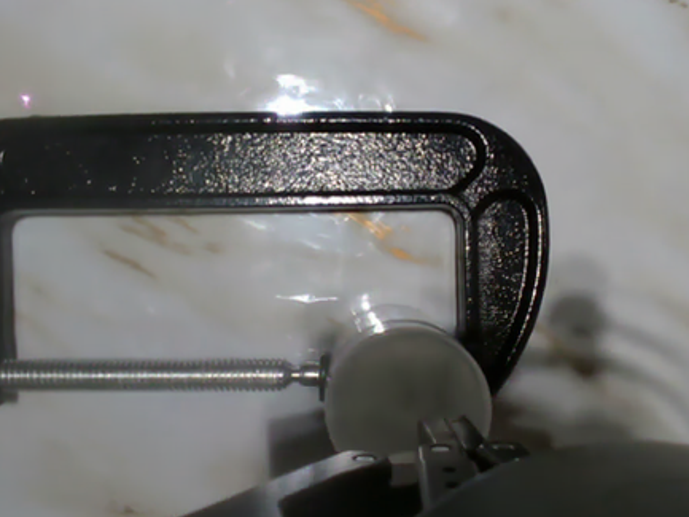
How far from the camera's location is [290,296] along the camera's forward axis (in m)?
0.356

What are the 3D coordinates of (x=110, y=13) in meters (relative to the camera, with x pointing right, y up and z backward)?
(-0.113, 0.119, -0.348)

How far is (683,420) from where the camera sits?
1.197 ft

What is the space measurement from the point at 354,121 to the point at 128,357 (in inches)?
6.29

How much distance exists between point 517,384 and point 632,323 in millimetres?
64

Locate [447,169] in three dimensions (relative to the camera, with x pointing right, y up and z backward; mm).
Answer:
(49, 42, -343)

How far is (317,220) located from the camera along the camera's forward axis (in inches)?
13.95

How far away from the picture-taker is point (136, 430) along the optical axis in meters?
0.356

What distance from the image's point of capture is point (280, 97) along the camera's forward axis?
35.1 centimetres

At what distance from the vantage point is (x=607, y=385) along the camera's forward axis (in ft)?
1.190

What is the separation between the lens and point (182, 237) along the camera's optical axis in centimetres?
35.3

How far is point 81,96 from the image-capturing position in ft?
1.145

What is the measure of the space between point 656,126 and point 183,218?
0.235 m

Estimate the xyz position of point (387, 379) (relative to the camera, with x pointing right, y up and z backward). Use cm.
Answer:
(1.7, -4.8, -28.3)

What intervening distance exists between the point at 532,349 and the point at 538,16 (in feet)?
0.533

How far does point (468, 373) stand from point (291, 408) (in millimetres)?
111

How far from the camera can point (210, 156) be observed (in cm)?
34.1

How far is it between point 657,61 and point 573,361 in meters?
0.152
